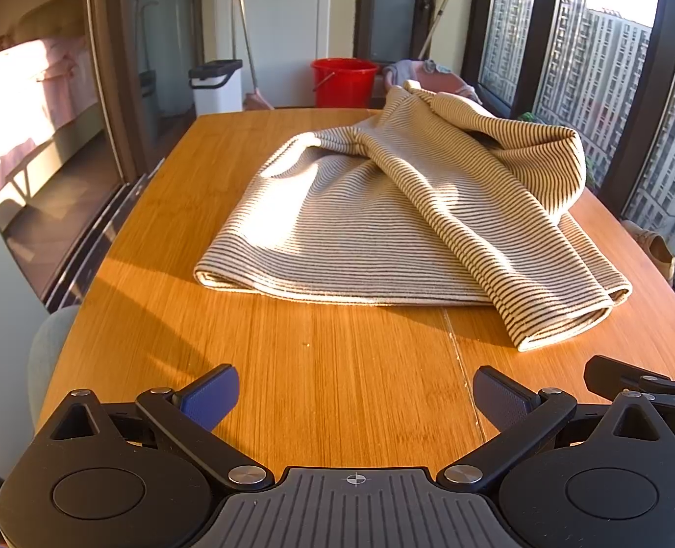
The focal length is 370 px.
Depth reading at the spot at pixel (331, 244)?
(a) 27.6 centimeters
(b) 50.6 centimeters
(a)
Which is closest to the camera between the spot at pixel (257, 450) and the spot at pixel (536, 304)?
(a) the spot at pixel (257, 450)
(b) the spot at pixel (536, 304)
(a)
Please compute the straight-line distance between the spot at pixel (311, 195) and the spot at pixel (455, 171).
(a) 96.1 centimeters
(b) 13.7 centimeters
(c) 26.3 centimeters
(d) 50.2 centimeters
(b)
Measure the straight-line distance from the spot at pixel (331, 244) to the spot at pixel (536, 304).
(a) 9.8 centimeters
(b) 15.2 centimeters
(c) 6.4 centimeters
(b)
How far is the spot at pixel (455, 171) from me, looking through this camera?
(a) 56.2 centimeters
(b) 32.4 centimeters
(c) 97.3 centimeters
(b)
